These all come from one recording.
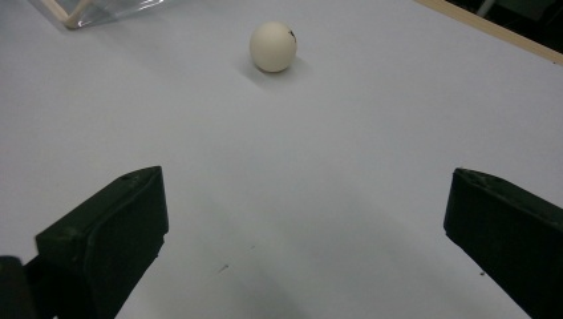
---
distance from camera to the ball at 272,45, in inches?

Relative to the camera, the ball at 272,45 sits at a depth of 9.0 inches.

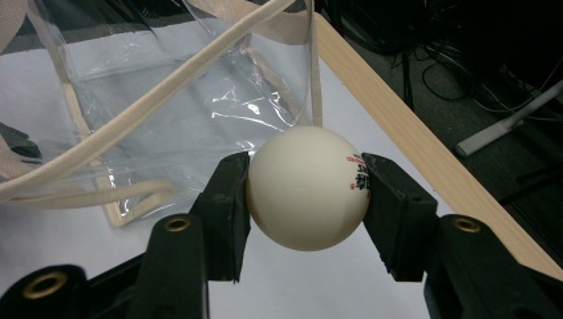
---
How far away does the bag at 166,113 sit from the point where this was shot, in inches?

The z-distance from the camera to the bag at 166,113 is 14.0 inches.

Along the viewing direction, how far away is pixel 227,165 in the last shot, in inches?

Pixel 227,165 in the last shot lies at roughly 3.7 inches from the camera.

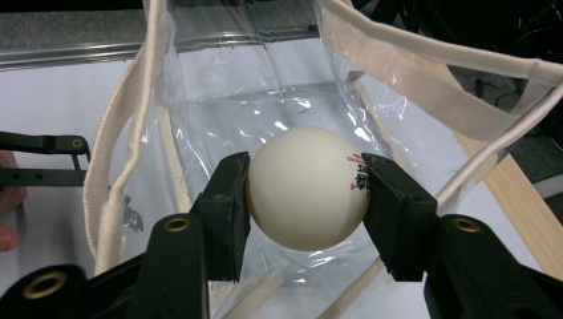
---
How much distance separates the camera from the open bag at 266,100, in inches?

The depth of the open bag at 266,100 is 13.3 inches.

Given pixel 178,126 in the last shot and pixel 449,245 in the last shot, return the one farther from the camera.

When pixel 178,126 in the last shot and pixel 449,245 in the last shot are compared by camera distance, the farther is pixel 178,126 in the last shot.

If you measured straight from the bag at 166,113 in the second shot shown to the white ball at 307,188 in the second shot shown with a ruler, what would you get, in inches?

The bag at 166,113 in the second shot shown and the white ball at 307,188 in the second shot shown are 12.5 inches apart.

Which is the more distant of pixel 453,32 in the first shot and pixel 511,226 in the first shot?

Between pixel 453,32 in the first shot and pixel 511,226 in the first shot, the object deeper in the scene is pixel 453,32 in the first shot.

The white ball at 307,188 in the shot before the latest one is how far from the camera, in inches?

In camera coordinates, the white ball at 307,188 in the shot before the latest one has a depth of 3.3 inches.

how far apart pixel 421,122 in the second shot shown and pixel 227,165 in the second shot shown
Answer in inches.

Going straight from pixel 421,122 in the second shot shown to pixel 227,165 in the second shot shown covers 17.3 inches.

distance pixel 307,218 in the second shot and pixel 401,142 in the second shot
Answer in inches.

Straight-line distance, pixel 307,218 in the second shot to pixel 401,142 in the second shot: 15.1 inches.

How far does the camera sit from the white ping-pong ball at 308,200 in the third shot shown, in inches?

The estimated depth of the white ping-pong ball at 308,200 in the third shot shown from the camera is 3.2 inches.

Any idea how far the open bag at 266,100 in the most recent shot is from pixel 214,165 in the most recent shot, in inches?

The vector from the open bag at 266,100 in the most recent shot to pixel 214,165 in the most recent shot has a length of 4.0 inches.

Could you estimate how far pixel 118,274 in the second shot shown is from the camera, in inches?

The camera depth at pixel 118,274 in the second shot shown is 2.5 inches.

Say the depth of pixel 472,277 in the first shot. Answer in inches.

From the look of it, pixel 472,277 in the first shot is 6.5 inches from the camera.

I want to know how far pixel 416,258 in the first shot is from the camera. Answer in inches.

From the lens, pixel 416,258 in the first shot is about 6.6 inches away.

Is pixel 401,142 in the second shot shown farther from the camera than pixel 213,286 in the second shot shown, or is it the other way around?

Of pixel 401,142 in the second shot shown and pixel 213,286 in the second shot shown, the camera is farther from pixel 401,142 in the second shot shown.

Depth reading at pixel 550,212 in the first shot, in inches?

The range from the camera to pixel 550,212 in the first shot is 2.5 inches.

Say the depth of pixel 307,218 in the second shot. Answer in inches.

The estimated depth of pixel 307,218 in the second shot from the camera is 3.2 inches.

